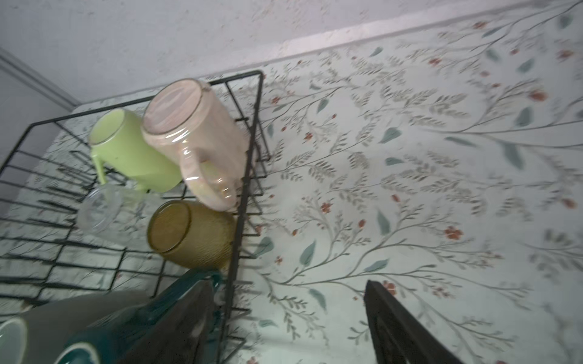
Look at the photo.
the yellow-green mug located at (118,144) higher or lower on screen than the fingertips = higher
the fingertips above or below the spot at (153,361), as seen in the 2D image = above
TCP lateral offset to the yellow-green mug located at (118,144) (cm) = left 21.3
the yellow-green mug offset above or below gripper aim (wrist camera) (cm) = up 1.0
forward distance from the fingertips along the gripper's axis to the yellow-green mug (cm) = 17.7
